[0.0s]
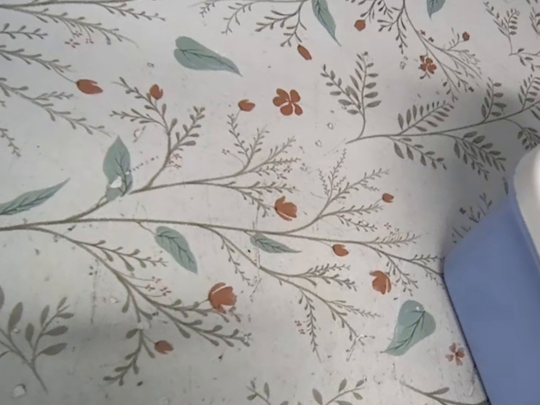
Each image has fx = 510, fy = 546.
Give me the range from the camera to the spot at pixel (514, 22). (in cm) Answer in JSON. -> {"value_cm": 38.4}
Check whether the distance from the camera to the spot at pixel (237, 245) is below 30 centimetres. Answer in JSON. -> {"value": true}
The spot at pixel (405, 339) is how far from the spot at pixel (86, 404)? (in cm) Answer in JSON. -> {"value_cm": 13.6}
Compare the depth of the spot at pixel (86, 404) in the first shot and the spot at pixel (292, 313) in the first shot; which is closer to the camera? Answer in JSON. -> {"value": "spot at pixel (86, 404) in the first shot"}
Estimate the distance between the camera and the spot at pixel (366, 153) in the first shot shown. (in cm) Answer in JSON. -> {"value_cm": 27.8}
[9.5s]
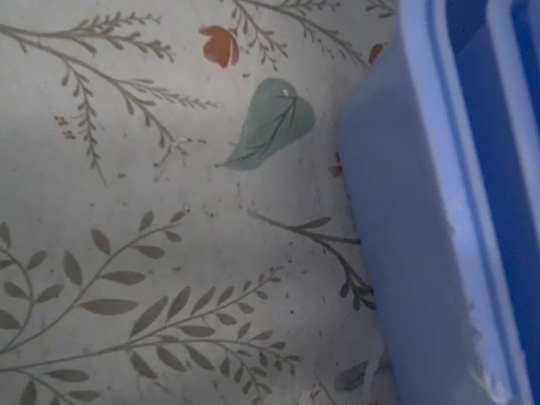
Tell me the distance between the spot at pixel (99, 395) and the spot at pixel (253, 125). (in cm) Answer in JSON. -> {"value_cm": 8.4}
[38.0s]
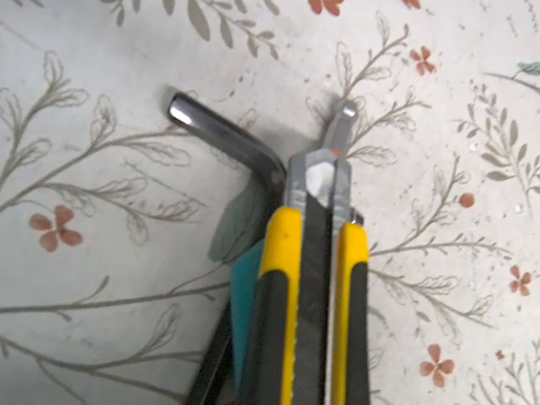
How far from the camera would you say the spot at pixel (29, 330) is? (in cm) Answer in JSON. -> {"value_cm": 14.1}
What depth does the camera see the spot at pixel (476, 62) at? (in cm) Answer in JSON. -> {"value_cm": 22.4}
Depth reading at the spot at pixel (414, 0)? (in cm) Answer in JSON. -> {"value_cm": 22.1}
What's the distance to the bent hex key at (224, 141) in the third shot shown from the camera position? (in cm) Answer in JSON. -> {"value_cm": 17.0}
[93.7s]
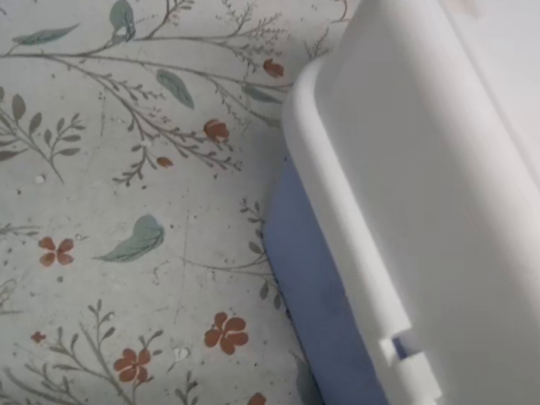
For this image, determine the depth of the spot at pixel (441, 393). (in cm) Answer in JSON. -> {"value_cm": 11.9}
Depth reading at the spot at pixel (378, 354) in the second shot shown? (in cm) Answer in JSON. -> {"value_cm": 15.9}
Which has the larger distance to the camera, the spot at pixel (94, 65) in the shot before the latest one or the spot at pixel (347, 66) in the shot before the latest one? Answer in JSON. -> {"value": "spot at pixel (347, 66) in the shot before the latest one"}
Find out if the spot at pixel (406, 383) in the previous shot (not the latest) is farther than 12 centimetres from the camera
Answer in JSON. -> {"value": true}
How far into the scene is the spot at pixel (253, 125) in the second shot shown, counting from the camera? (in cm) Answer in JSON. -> {"value_cm": 16.3}
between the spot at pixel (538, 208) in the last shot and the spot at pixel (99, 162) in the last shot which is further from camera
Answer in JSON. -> {"value": "spot at pixel (99, 162) in the last shot"}
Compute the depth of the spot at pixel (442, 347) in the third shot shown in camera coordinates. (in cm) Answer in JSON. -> {"value_cm": 17.6}
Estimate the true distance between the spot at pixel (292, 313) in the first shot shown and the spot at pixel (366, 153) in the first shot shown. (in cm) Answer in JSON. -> {"value_cm": 10.0}
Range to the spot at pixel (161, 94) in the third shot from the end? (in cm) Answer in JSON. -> {"value_cm": 15.8}
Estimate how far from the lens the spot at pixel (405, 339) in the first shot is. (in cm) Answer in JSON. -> {"value_cm": 22.8}
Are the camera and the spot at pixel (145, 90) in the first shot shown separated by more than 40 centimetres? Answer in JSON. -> {"value": false}
